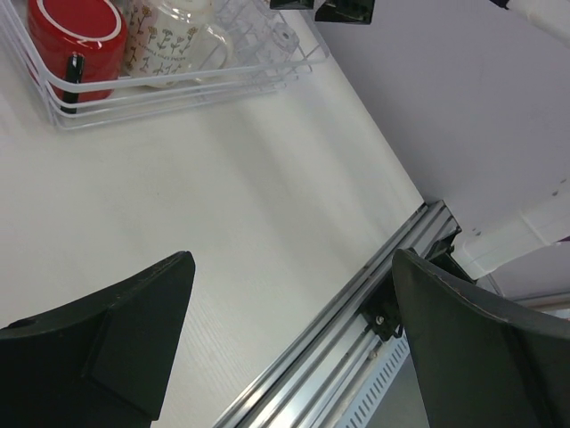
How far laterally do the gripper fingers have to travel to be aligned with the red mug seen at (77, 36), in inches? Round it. 8 inches to the left.
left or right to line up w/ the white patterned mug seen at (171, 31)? Left.
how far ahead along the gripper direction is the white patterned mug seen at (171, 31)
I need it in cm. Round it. 31 centimeters.
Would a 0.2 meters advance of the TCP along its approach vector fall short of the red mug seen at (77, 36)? Yes.
